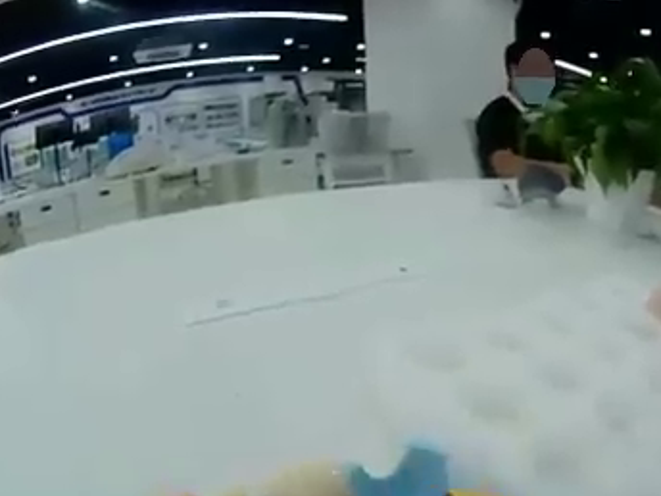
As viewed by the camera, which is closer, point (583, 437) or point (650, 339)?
point (583, 437)

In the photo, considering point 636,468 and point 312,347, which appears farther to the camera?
point 312,347

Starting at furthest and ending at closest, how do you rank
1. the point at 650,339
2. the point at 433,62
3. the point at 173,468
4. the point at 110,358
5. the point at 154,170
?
1. the point at 433,62
2. the point at 154,170
3. the point at 110,358
4. the point at 650,339
5. the point at 173,468

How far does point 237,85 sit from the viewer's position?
5274mm

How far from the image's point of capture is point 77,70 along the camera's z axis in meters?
4.676

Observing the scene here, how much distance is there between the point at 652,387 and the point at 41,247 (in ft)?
3.341

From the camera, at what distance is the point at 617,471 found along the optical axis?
0.123m

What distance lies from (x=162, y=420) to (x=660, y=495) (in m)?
0.274

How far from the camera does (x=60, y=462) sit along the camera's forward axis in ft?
0.590

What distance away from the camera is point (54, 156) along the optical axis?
4526mm

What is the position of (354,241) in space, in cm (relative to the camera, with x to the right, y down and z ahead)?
(3.4, -1.0, 57.5)

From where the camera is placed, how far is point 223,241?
2.021 ft

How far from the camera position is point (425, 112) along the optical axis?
3132mm

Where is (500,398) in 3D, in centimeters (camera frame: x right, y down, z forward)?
(8.6, 7.3, 18.1)

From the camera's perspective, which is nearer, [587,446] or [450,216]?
[587,446]

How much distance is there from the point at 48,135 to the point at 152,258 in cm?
547.4

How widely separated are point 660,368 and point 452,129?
298.9 cm

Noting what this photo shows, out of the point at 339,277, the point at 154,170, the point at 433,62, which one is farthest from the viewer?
the point at 433,62

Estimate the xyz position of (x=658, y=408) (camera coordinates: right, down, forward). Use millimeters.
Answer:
(180, 79, 156)

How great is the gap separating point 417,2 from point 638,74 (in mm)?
2967

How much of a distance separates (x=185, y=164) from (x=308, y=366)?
8.878 feet

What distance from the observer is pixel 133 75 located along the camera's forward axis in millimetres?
4914

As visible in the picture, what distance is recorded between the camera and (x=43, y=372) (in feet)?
0.908
